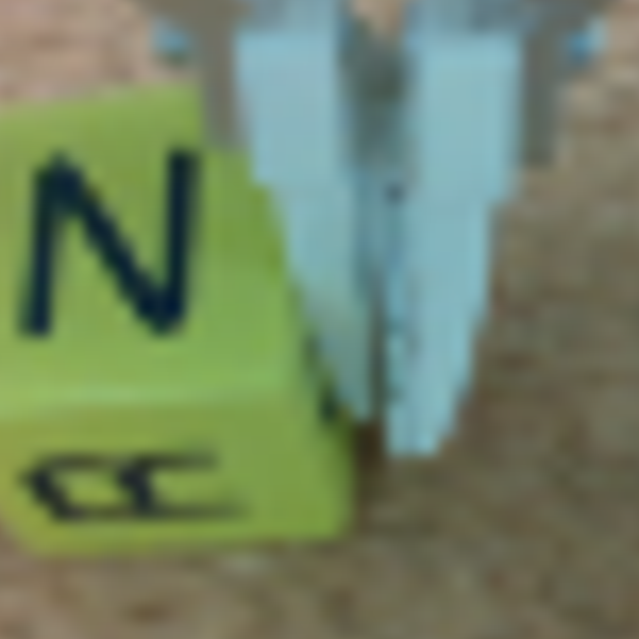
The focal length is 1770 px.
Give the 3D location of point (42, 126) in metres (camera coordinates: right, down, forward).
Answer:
(-0.025, -0.017, 0.160)

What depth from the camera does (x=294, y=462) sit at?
0.159m

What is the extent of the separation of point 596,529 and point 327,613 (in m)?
0.028

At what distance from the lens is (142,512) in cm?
16.9

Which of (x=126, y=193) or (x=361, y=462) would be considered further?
(x=361, y=462)

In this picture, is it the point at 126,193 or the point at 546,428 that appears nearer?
the point at 126,193

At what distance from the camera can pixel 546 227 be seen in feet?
0.628

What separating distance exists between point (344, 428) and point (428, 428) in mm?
63

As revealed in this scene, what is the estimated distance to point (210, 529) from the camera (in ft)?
0.569

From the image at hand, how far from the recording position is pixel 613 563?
0.560ft

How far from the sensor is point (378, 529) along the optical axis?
0.177m

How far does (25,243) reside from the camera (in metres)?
0.155

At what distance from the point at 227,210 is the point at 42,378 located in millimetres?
21

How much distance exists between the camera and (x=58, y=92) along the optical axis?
0.213 m

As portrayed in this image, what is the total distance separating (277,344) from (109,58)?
78 millimetres

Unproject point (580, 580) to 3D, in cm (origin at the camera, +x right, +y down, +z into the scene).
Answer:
(2.5, 2.5, 17.0)

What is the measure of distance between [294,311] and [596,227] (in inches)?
1.94

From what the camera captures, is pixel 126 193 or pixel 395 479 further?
pixel 395 479

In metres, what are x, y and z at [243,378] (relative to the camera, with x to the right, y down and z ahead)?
(-0.006, 0.005, 0.146)

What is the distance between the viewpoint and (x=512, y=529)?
0.572 ft
